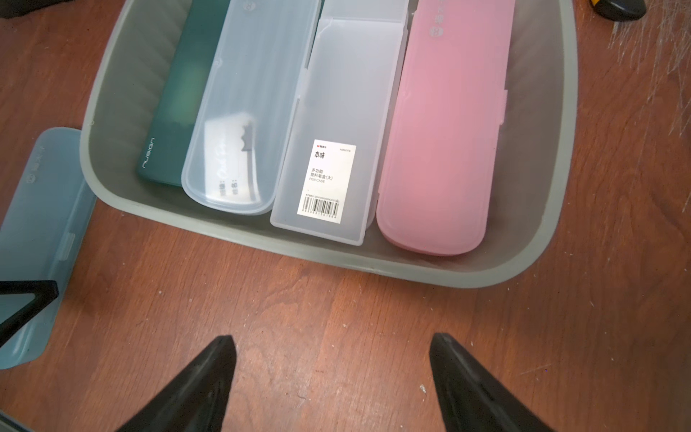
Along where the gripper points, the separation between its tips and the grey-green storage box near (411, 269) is 5.8 centimetres.
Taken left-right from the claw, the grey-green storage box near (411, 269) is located 4.6 centimetres right.
